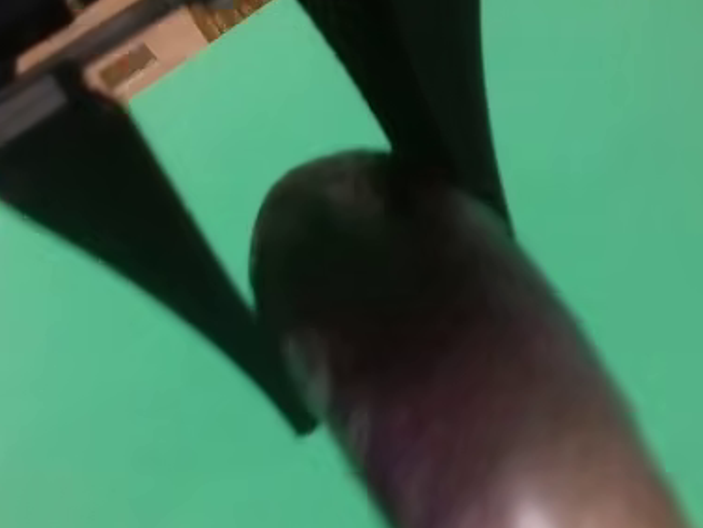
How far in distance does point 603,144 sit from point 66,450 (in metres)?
0.279

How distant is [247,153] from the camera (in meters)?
0.615

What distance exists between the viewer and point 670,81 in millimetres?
526

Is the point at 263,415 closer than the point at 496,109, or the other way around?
the point at 263,415

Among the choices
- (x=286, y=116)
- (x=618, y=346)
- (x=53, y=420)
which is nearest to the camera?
(x=618, y=346)

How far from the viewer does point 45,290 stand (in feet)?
1.972

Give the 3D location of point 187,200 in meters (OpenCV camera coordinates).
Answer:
(-0.087, -0.033, 0.608)

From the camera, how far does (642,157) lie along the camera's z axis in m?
0.499

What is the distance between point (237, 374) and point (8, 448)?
11.8 cm

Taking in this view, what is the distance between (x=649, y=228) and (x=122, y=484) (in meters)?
0.248

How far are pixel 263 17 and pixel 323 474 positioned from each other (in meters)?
0.347

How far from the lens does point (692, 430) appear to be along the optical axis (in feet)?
1.304

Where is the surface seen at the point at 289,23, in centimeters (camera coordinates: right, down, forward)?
(-3.6, -14.3, 68.7)

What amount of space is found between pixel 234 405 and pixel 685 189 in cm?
21.2

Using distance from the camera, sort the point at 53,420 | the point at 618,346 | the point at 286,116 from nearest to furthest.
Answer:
1. the point at 618,346
2. the point at 53,420
3. the point at 286,116

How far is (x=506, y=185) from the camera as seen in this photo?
0.521 metres

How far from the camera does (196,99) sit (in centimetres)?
67.0

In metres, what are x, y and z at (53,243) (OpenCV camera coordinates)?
(-0.162, -0.011, 0.626)

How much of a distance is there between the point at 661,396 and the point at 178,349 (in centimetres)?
22.8

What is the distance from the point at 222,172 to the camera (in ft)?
2.009

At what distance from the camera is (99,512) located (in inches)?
18.95

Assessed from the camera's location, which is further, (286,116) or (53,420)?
(286,116)

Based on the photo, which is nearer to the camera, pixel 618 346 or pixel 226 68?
pixel 618 346
